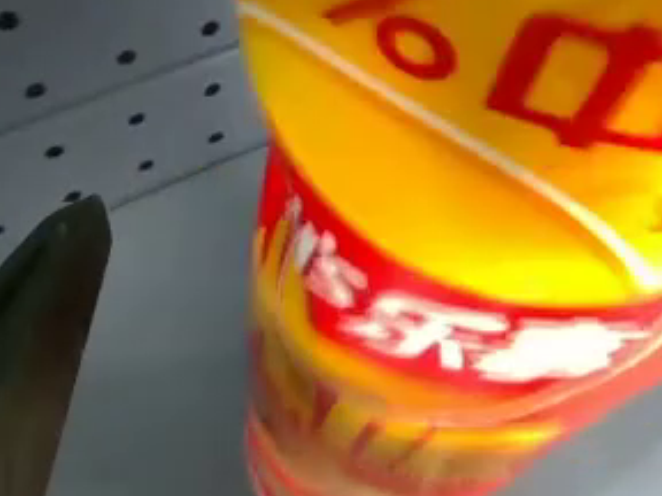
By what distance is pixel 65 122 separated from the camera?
21.3 centimetres

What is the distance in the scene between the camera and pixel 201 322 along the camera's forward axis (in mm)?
233

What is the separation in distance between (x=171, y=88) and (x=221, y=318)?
0.072 meters

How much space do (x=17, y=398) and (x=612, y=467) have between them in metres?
0.177

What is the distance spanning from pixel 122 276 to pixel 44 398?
14.6cm

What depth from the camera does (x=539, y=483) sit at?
0.683ft

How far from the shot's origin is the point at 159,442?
0.698 feet

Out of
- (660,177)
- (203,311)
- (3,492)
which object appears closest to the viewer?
(660,177)

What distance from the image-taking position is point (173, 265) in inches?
9.57

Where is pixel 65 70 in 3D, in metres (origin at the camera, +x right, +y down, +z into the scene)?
(-0.069, -0.047, 0.198)

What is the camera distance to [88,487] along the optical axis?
8.07 inches

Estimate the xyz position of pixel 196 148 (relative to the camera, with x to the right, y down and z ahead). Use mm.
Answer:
(-44, -33, 251)

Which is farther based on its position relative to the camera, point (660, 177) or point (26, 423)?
point (26, 423)

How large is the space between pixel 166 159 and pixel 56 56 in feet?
0.201

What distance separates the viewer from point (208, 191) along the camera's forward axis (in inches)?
10.13

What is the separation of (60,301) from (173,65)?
128 mm

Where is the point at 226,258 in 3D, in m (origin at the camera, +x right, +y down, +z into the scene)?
(-0.033, 0.004, 0.245)

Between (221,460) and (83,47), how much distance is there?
118mm

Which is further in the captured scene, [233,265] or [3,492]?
[233,265]

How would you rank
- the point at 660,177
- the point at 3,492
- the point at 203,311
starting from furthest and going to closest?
the point at 203,311 > the point at 3,492 > the point at 660,177

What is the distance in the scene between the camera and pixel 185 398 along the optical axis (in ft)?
0.722

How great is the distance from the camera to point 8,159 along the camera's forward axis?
0.703ft
